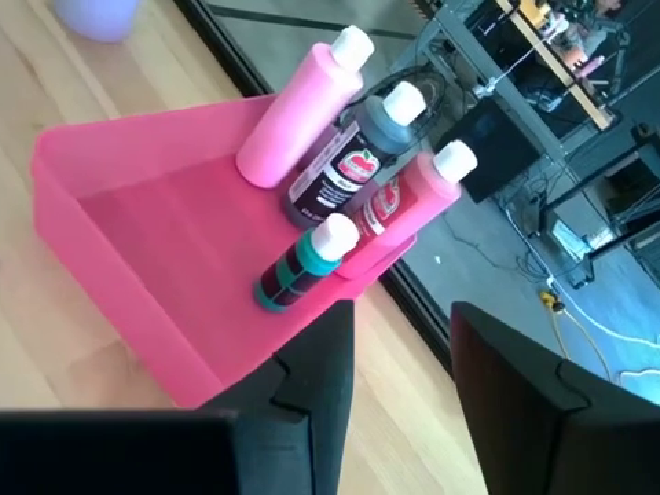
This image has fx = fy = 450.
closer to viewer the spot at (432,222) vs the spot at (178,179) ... spot at (178,179)
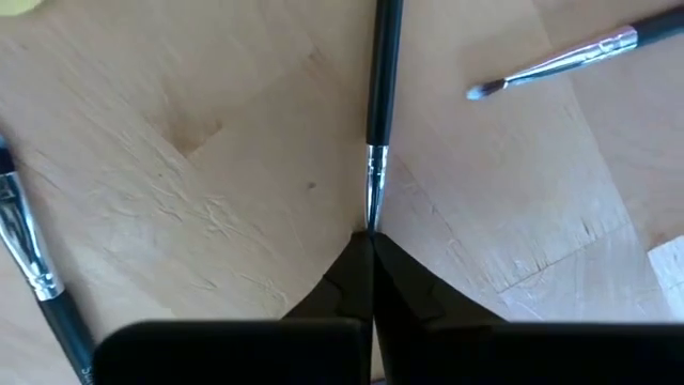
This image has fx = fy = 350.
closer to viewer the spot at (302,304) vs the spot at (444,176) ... spot at (302,304)
